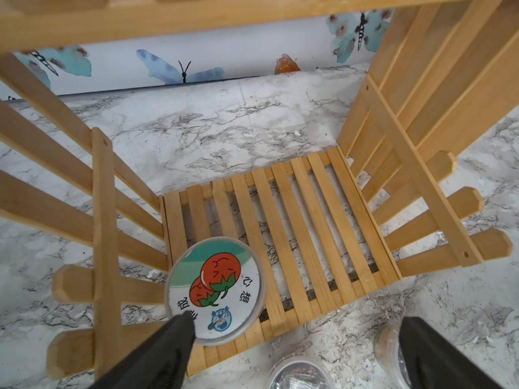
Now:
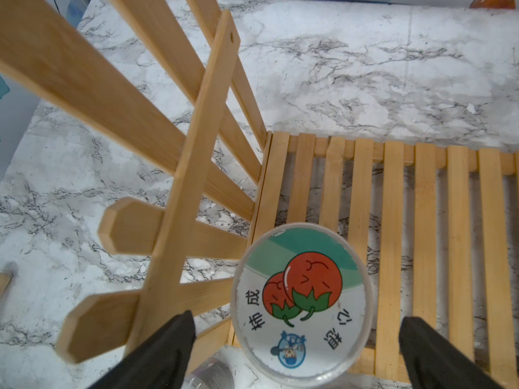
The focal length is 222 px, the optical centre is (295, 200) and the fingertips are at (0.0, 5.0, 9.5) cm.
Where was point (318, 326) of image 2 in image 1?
[233, 295]
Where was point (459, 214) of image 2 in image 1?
[311, 198]
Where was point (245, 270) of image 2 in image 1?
[171, 290]
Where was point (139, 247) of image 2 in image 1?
[83, 296]
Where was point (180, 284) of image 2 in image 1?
[122, 321]
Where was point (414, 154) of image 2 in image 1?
[272, 172]
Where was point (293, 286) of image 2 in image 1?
[209, 281]
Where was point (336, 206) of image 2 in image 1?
[233, 228]
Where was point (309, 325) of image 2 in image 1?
[228, 297]
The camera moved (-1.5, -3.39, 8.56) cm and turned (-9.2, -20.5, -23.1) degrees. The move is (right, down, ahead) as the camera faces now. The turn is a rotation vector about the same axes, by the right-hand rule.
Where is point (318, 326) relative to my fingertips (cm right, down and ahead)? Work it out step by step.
Same point in image 1: (233, 295)
Lens distortion: small
With the camera's turn undone = (233, 295) rotated by (9.2, 20.5, 23.1) degrees = (291, 239)
Shift in y = 239 − 326 = -87 px
Pixels from centre = 239 − 200 = 39 px
Depth = (focal length × move down − pixels from centre × move ahead) / shift = (222 × (-3.39) − 39 × 8.56) / (-87) = (-752.58 − 333.84) / (-87) = -1086.42 / (-87) = 12.5 cm
Right of the camera ≈ 1.3 cm
Down from the camera ≈ 6.6 cm
Offset = (right, down, depth) − fingertips = (1.3, 6.6, 12.5) − (0.0, 5.0, 9.5) = (1.3, 1.6, 3.0) cm
Between the fingers? no
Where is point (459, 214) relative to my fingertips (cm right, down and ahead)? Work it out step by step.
Same point in image 1: (311, 198)
Lens distortion: small
With the camera's turn undone = (311, 198) rotated by (9.2, 20.5, 23.1) degrees = (402, 185)
Shift in x = 402 − 459 = -57 px
Pixels from centre = 402 − 295 = 107 px
Depth = (focal length × move right − pixels from centre × move ahead) / shift = (222 × (-1.5) − 107 × 8.56) / (-57) = (-333 − 915.92) / (-57) = -1248.92 / (-57) = 21.9 cm
Right of the camera ≈ 16.3 cm
Down from the camera ≈ 1.2 cm
Offset = (right, down, depth) − fingertips = (16.3, 1.2, 21.9) − (0.0, 5.0, 9.5) = (16.3, -3.8, 12.4) cm
Between the fingers? no
